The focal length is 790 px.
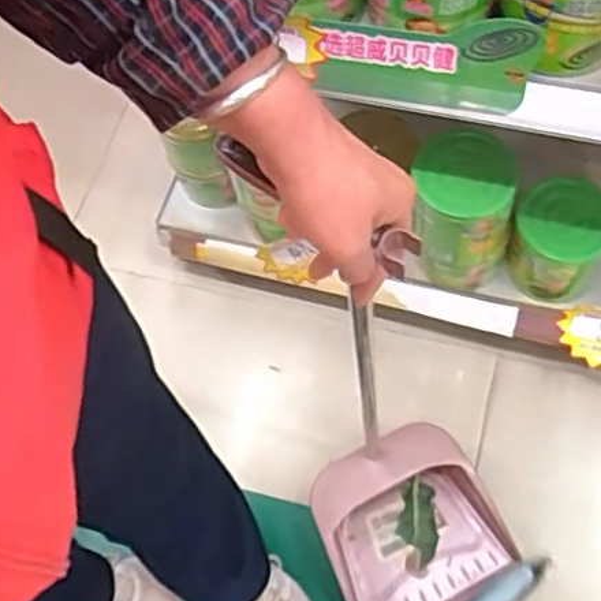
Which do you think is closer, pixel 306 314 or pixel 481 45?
pixel 481 45

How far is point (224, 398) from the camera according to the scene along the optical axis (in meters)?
1.299

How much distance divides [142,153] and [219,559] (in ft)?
2.531

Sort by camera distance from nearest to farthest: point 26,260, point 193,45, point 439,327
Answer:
1. point 26,260
2. point 193,45
3. point 439,327

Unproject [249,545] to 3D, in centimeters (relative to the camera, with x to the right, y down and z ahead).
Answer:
(-6.2, 30.5, 100.8)

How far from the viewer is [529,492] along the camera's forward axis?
1.189 metres

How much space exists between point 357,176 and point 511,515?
888 mm

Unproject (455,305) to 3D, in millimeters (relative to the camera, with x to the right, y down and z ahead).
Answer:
(232, 6, 1162)

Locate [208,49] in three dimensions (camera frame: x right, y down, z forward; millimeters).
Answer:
(-44, -121, 377)

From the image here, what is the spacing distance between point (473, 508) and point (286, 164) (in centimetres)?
86.7

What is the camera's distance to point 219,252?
1247mm

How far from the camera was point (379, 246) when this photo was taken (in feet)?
1.543

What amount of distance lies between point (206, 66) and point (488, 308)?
0.843 m

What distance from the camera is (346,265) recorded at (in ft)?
1.523

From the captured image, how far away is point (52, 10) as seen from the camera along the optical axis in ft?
1.203

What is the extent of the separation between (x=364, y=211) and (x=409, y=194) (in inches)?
1.64

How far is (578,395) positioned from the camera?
1.217 metres

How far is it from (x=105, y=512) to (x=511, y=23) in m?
0.620

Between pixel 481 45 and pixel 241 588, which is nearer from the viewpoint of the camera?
pixel 481 45

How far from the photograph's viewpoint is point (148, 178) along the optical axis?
1439 mm

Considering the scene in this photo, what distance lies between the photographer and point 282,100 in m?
0.408

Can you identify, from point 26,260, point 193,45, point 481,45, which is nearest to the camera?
point 26,260

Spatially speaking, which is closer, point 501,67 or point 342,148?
point 342,148
